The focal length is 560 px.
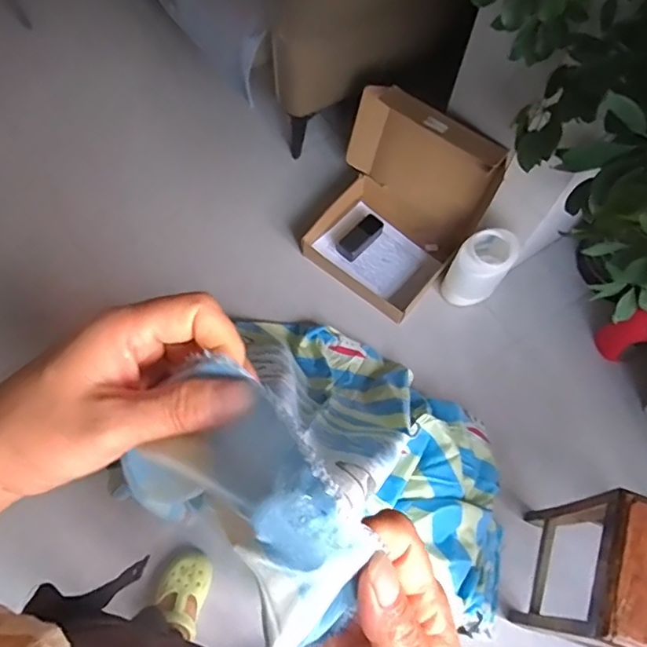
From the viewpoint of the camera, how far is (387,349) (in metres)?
1.344

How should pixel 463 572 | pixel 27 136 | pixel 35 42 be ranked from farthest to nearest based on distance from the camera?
1. pixel 27 136
2. pixel 35 42
3. pixel 463 572

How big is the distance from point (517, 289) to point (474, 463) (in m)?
0.470

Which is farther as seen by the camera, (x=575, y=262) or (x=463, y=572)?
(x=575, y=262)

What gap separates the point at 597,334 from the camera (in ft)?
4.436

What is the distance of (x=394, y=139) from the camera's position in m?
1.351

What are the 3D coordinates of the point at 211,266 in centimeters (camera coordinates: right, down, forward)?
(-28.9, -14.7, 144.4)

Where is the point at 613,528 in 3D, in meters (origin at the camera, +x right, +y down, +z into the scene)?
(0.437, 0.308, 0.843)

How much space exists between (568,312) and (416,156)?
0.536m

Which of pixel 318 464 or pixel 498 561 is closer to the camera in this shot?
pixel 318 464

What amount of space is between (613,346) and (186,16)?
1.385m

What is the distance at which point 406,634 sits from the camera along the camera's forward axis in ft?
0.648

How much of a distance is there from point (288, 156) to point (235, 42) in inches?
13.02

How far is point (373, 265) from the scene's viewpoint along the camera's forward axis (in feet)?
4.706

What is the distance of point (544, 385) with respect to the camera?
1329 mm

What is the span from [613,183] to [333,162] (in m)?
0.931

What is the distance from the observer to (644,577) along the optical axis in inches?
31.28

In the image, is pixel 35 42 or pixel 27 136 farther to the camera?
pixel 27 136

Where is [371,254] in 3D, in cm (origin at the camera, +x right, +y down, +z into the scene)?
(12.4, -17.9, 143.9)

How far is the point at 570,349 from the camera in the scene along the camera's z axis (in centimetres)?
135.5

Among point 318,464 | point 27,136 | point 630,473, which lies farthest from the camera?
point 27,136

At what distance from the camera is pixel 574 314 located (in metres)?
1.379

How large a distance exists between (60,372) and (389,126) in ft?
4.109
